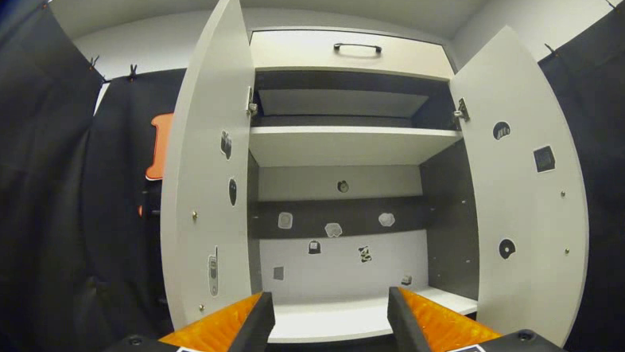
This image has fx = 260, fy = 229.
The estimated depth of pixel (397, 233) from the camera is 0.73 m.
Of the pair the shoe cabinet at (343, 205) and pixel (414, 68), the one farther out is the shoe cabinet at (343, 205).
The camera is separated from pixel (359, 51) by 0.52 m.
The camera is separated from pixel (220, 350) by 0.07 m.
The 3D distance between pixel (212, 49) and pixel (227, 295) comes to 0.33 m.
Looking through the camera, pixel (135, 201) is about 0.72 m away.
